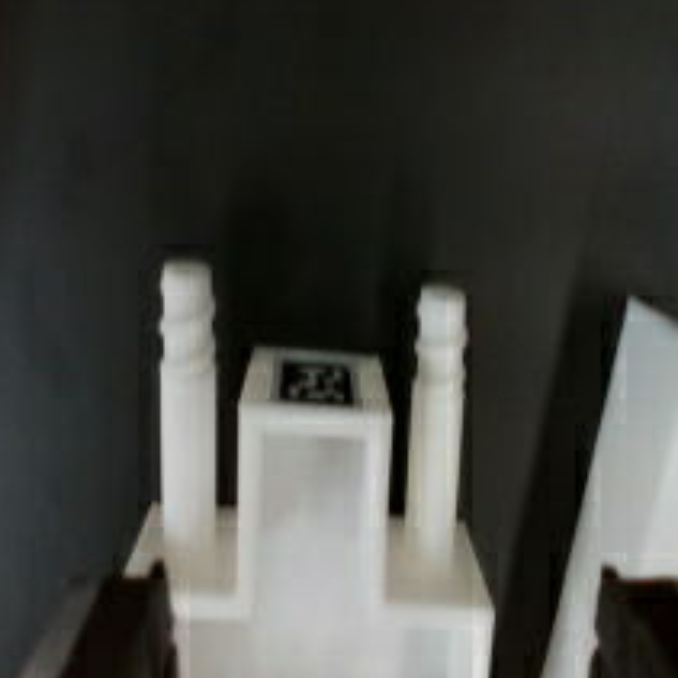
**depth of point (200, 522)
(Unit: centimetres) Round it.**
roughly 15 centimetres

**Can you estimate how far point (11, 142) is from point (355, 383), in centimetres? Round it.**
roughly 10 centimetres

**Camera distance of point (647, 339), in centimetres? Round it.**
roughly 15 centimetres

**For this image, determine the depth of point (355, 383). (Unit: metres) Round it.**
roughly 0.14 metres

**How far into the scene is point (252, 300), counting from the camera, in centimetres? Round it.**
roughly 15 centimetres

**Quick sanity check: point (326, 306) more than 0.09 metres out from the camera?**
yep

